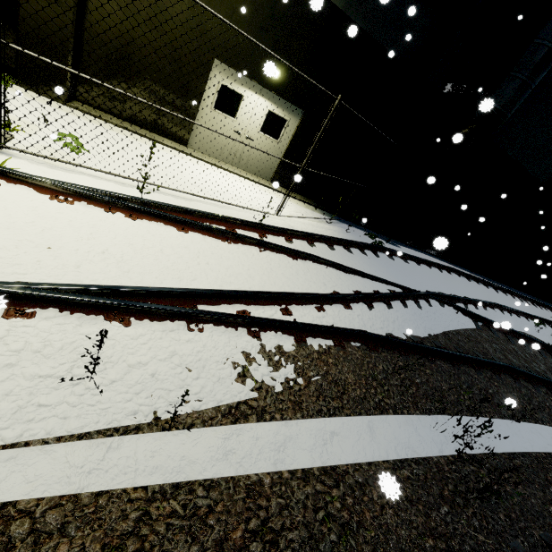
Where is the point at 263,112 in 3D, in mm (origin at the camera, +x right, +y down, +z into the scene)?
(-390, -5089, 8845)

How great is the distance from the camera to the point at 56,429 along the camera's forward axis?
2.05m

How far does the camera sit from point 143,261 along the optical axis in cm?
369

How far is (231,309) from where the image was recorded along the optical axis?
373 cm

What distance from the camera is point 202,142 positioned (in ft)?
29.3

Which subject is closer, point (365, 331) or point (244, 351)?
point (244, 351)

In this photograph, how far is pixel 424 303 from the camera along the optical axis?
24.0 ft

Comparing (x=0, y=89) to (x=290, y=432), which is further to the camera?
(x=0, y=89)

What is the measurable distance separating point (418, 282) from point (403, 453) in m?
6.02

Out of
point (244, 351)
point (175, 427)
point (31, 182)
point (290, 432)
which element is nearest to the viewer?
point (175, 427)

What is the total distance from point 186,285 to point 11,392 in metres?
1.96

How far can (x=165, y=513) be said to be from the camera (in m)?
2.01

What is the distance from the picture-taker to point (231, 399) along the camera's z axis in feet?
9.46

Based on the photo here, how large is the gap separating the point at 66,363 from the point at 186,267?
1.91 m

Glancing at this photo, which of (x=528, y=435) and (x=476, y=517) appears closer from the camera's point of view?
(x=476, y=517)

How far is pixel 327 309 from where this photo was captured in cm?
485

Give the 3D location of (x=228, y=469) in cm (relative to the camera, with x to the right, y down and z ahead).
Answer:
(-40, 165, 245)

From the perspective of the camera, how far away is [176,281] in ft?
12.1

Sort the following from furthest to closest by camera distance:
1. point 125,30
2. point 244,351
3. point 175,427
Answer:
point 125,30, point 244,351, point 175,427

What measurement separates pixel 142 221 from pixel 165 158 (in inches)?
153

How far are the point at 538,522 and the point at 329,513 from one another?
3001mm

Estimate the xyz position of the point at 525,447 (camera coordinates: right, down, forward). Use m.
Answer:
(4.22, 2.90, 4.91)

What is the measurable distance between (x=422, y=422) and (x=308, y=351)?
1.98 meters
